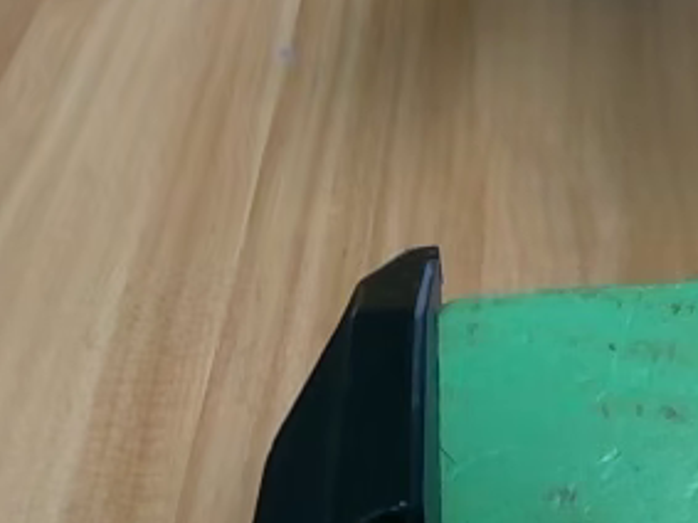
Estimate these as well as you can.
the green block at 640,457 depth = 11 cm
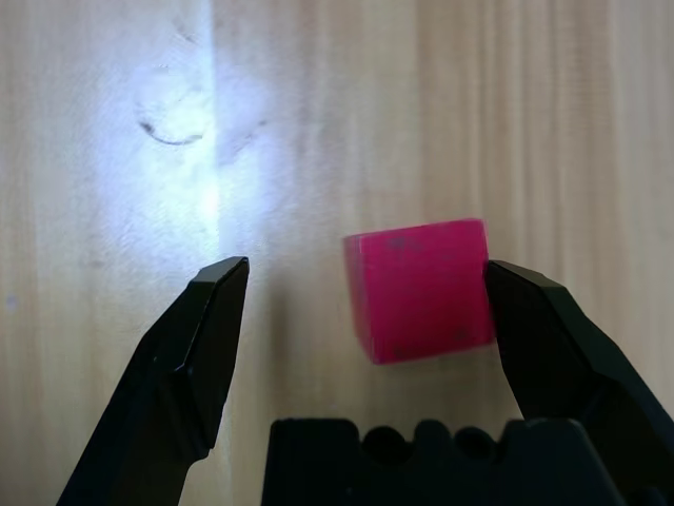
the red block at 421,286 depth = 12 cm
